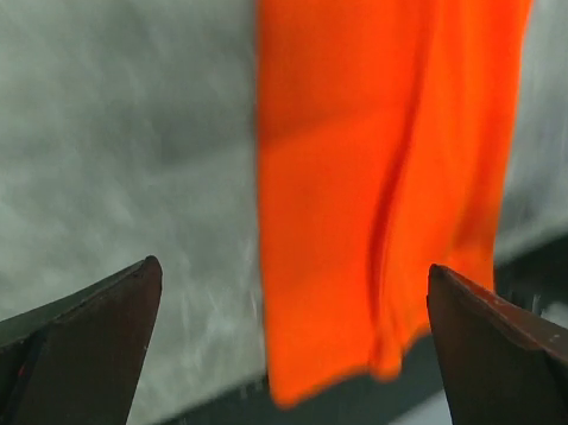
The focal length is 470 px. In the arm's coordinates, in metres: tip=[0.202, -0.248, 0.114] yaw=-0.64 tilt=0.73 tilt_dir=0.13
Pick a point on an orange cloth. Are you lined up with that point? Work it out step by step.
Orange cloth: pixel (392, 26)
Spot straight below the gripper: (186, 181)
Gap right in the image: about 0.121 m
Gap up in the image: about 0.072 m
Image right, in the arm's axes = (cos(yaw), sin(yaw)) = (cos(-0.64), sin(-0.64)) = (0.802, -0.597)
Image up, in the arm's axes = (-sin(yaw), cos(yaw)) = (0.597, 0.802)
Move = gap right * image right + gap up * image up = 0.121 * (0.802, -0.597) + 0.072 * (0.597, 0.802) = (0.140, -0.014) m
Target = tip + move = (0.202, -0.248) + (0.140, -0.014) = (0.342, -0.262) m
Distance to move = sqrt(0.140^2 + (-0.014)^2) = 0.141 m
Lined up (within 0.02 m)? 0.141 >= 0.02, so no
